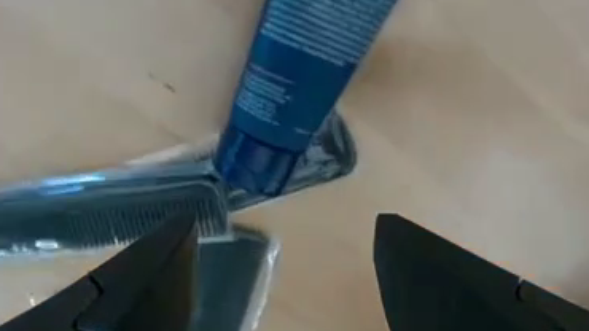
<question>How far do you reckon the point at (148, 185) is from the point at (336, 269) in millimetres?</question>
<answer>95</answer>
<question>What's the depth to the point at (336, 269) in millimetres?</question>
<answer>239</answer>
<question>Measure the point at (494, 131) to the point at (280, 186), straight line. Give it in millimetres.</question>
<answer>88</answer>
<question>Say the depth of the point at (494, 131). Give it in millimetres.</question>
<answer>206</answer>
<question>is the point at (522, 312) behind the point at (148, 185) depth-wise
Yes or no?</question>
<answer>no</answer>
<question>what's the real distance the point at (306, 136) to the point at (522, 312)
Give it in millimetres.</question>
<answer>106</answer>
<question>Tell me how far into the scene the point at (306, 136) sits, measured from the camera. Give it in millimetres.</question>
<answer>168</answer>
